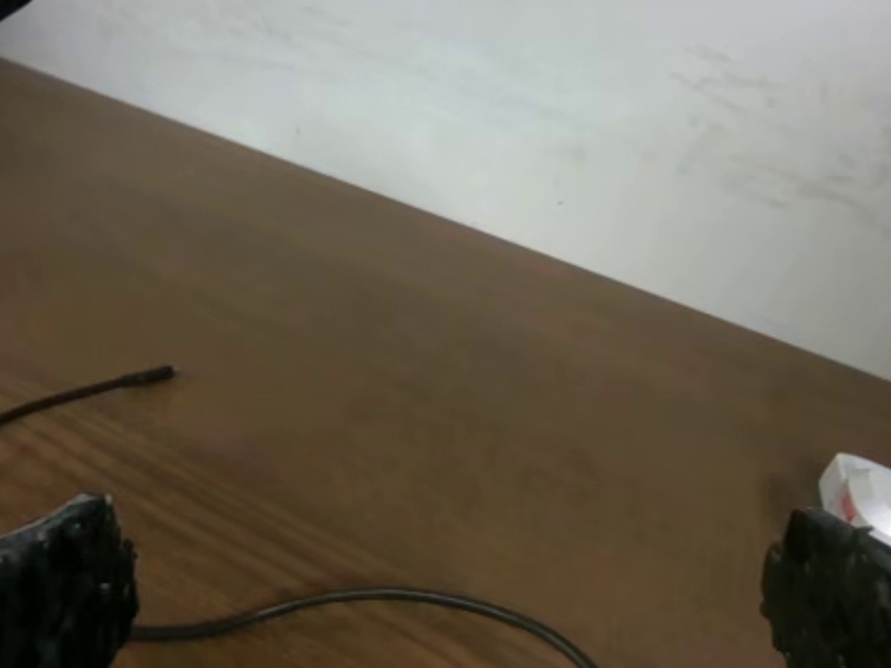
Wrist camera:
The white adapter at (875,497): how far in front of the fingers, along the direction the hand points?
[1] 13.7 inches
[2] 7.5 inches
[2] 7.5 inches
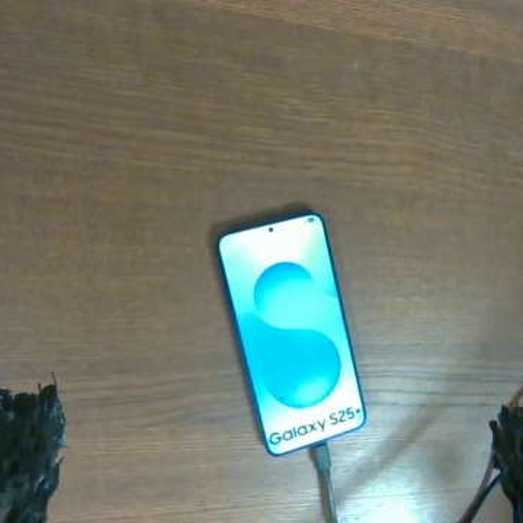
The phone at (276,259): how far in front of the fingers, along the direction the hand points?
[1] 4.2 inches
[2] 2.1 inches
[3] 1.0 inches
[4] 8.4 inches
[4] 8.4 inches
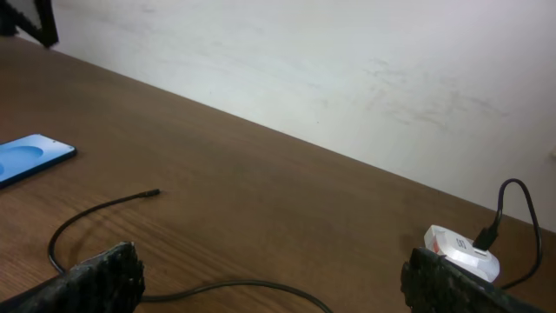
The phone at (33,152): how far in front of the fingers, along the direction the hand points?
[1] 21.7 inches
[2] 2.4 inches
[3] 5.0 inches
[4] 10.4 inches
[4] 10.4 inches
